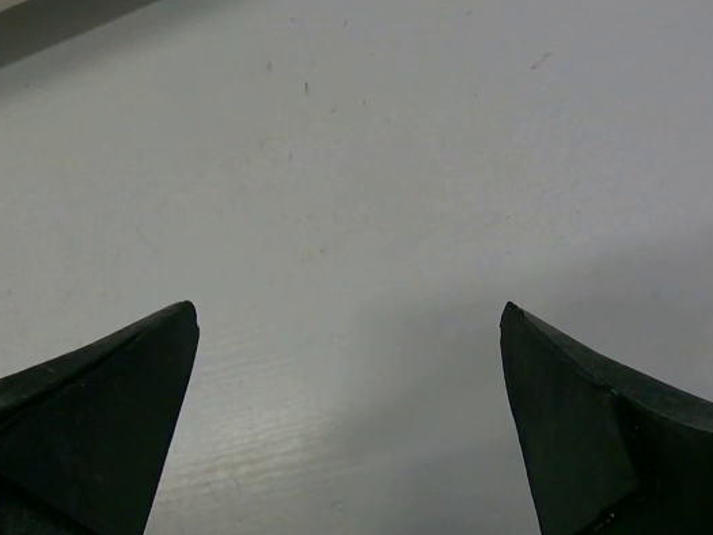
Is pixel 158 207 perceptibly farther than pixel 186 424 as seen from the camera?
Yes

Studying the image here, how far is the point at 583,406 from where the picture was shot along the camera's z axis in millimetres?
92

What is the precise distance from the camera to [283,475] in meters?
0.258

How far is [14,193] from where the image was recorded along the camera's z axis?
36.4cm

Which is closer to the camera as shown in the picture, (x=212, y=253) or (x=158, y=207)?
(x=212, y=253)

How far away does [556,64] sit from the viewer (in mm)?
327

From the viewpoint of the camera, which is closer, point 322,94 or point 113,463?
point 113,463

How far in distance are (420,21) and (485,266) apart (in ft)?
0.621

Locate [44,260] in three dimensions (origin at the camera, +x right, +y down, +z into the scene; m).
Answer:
(-0.196, -0.005, 0.337)

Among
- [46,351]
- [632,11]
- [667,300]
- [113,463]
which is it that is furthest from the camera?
[632,11]

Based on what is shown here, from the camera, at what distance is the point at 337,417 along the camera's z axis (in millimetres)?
264

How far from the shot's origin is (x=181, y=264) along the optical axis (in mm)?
317

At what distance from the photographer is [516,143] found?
0.309 m

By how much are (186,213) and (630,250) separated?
25.4 cm

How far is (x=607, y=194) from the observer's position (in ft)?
0.937

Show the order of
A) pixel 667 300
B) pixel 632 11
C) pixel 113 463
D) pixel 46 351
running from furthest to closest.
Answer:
1. pixel 632 11
2. pixel 46 351
3. pixel 667 300
4. pixel 113 463

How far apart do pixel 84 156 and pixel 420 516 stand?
0.312 m

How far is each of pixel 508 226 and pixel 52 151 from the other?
12.38 inches

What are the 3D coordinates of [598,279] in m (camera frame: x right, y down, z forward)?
(0.123, 0.006, 0.268)

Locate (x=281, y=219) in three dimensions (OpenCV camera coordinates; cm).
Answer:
(-4.4, -2.9, 31.7)

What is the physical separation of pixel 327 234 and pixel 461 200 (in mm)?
78

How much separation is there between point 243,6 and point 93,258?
22.0cm

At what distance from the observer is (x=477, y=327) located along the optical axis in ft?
0.885
